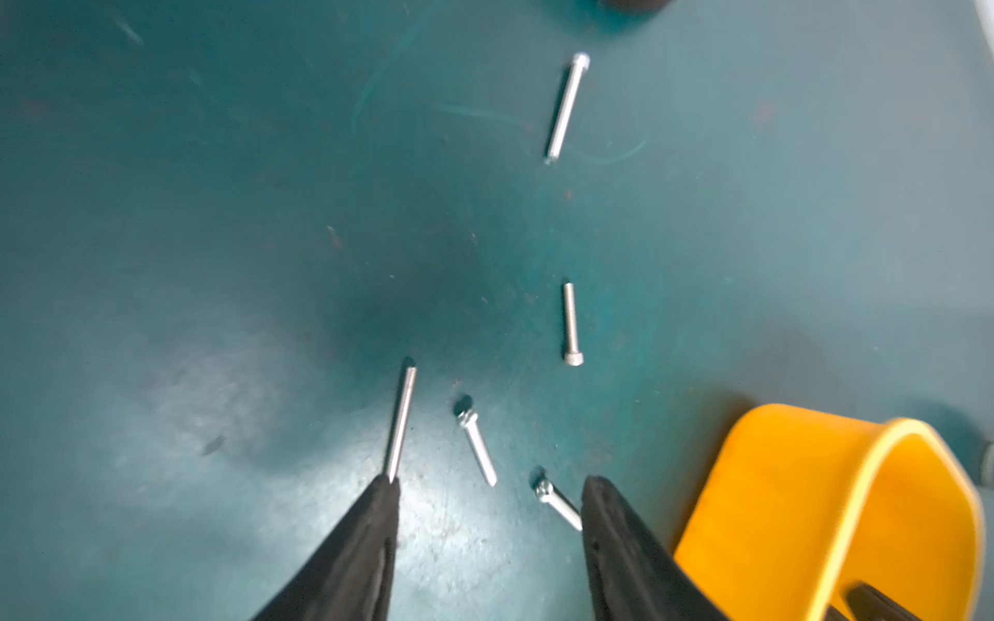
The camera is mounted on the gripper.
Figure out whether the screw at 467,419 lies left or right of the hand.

left

